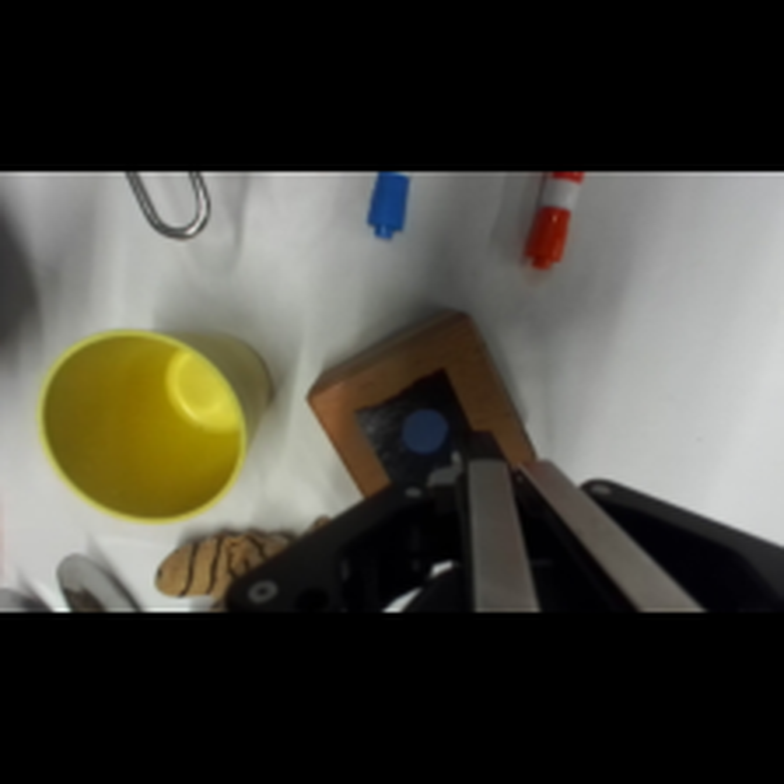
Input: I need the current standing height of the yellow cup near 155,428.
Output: I'd say 7.8 cm.
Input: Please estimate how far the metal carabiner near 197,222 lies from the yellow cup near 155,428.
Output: 11.1 cm
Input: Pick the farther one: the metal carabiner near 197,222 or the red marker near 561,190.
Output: The red marker is more distant.
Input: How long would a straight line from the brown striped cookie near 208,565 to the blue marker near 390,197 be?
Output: My estimate is 22.5 cm.
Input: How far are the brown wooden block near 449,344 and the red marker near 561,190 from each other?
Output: They're about 9.4 cm apart.
